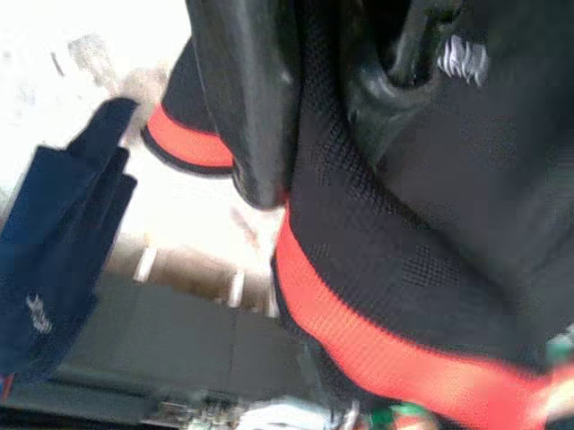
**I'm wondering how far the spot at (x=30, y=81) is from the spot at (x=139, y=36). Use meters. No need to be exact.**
Around 0.35 m, point to point.

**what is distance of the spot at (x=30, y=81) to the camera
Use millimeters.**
It's 952 mm away.

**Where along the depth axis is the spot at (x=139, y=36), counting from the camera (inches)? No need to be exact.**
Depth: 34 in.

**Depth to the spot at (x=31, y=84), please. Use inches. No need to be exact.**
The depth is 38 in.

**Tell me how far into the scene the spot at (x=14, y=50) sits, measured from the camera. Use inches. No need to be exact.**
The depth is 35 in.

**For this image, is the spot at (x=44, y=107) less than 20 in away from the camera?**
no

